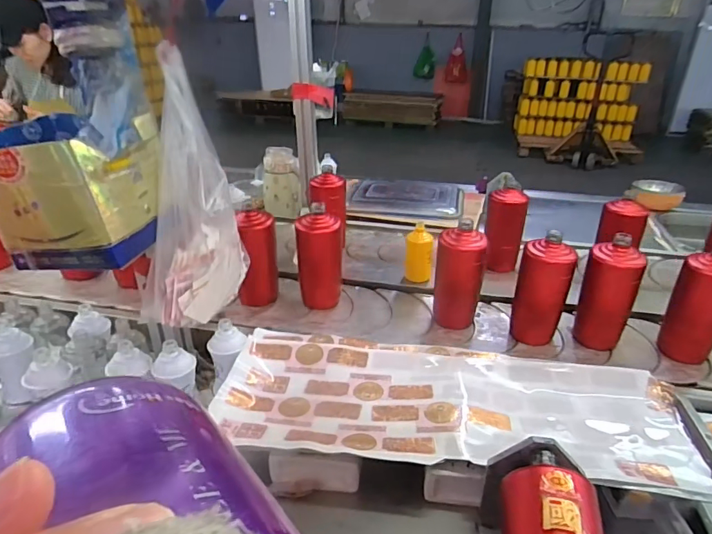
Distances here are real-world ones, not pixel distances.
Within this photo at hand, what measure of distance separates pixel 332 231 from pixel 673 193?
1.096 m

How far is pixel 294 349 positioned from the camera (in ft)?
2.333

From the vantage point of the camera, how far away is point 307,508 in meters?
0.540

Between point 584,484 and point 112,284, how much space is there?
0.893 metres

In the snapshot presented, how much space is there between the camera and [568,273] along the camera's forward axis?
27.72 inches

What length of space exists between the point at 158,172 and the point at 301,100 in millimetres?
694

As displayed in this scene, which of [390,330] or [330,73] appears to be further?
[330,73]

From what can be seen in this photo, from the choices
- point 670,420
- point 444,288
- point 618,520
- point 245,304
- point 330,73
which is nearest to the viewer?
point 618,520

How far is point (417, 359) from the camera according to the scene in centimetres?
68.7

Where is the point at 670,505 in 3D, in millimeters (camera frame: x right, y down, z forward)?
(353, 268, 502)

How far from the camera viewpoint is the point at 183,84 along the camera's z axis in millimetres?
543

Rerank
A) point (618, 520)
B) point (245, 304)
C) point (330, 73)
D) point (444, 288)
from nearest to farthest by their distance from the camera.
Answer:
point (618, 520) < point (444, 288) < point (245, 304) < point (330, 73)

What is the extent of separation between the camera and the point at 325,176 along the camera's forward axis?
1.030 m

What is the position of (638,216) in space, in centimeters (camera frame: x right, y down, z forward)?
(52.6, -9.4, 83.8)

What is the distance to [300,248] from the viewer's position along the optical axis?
2.728 feet

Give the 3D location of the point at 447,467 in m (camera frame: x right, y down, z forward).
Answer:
(0.105, 0.230, 0.527)

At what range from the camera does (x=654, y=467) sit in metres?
0.527

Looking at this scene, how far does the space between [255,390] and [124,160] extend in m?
0.333

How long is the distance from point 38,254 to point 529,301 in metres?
0.673

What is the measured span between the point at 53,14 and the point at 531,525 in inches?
25.13

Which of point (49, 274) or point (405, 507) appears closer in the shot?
point (405, 507)

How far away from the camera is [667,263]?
93.8 cm

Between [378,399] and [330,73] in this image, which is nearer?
[378,399]
